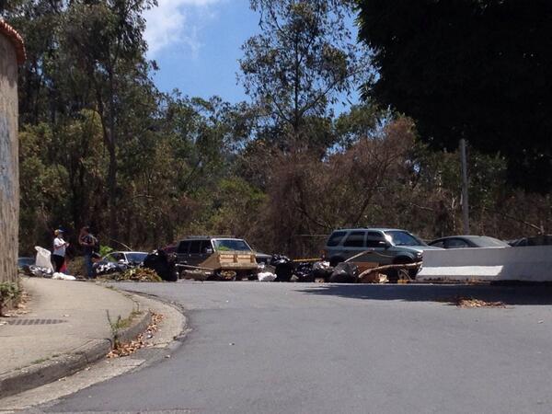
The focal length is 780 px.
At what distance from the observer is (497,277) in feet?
65.4

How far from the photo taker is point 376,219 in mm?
41312

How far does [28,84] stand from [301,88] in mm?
17285

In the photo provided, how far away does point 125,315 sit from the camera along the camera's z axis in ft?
41.9

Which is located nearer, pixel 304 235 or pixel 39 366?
pixel 39 366

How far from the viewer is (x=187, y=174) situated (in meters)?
56.1

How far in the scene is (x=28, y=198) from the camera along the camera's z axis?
46344mm

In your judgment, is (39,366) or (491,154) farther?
(491,154)

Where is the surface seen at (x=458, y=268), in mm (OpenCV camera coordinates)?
(5006, 1677, 21422)

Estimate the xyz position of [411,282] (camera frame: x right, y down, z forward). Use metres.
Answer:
(3.95, 2.21, 22.77)

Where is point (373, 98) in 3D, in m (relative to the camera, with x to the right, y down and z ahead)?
(2.43, -2.68, 19.34)

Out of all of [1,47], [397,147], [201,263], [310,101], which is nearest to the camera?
[1,47]

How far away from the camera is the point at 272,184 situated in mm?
40312

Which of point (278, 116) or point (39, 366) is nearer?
point (39, 366)

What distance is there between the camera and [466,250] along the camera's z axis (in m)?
21.2

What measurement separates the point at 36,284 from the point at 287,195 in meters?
22.3

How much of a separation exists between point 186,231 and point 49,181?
9.50 metres

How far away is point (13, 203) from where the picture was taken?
13805mm

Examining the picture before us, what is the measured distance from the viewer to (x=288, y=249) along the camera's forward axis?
132 feet

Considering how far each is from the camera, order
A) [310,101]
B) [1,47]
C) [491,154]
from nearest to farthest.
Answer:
1. [1,47]
2. [491,154]
3. [310,101]

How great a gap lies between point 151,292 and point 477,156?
2612cm

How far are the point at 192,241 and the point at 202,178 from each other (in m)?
28.4

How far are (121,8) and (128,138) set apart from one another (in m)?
8.84
